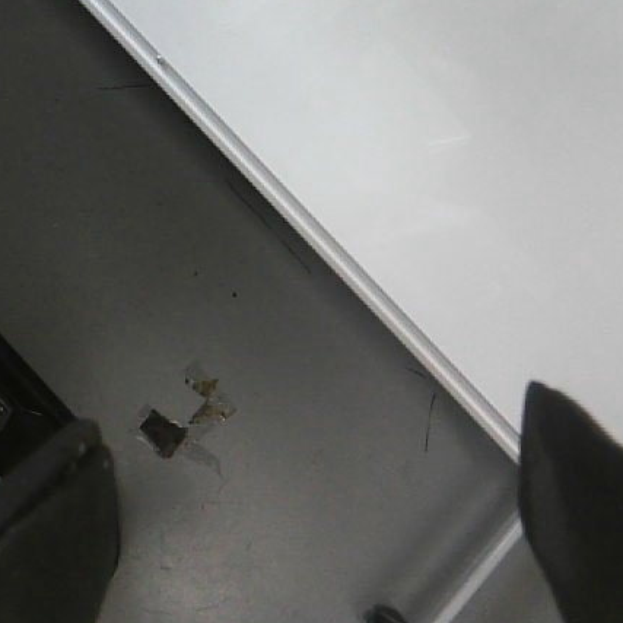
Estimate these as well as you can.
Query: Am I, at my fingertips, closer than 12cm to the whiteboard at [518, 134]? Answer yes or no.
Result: no
